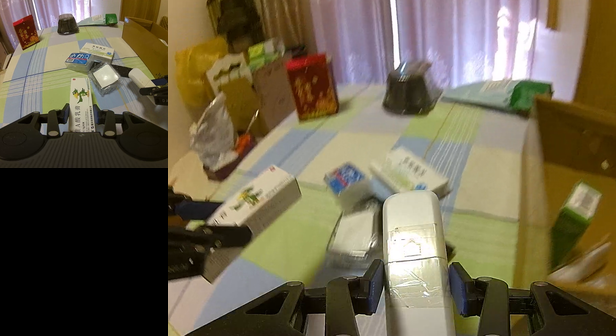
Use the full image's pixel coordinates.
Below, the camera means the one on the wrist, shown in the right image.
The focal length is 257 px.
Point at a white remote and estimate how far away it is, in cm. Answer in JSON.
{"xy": [413, 239], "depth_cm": 14.1}
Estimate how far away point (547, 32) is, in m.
0.85
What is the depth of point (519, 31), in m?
1.07
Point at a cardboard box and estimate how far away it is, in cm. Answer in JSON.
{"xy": [589, 160], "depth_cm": 38.5}
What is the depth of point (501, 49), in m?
1.19
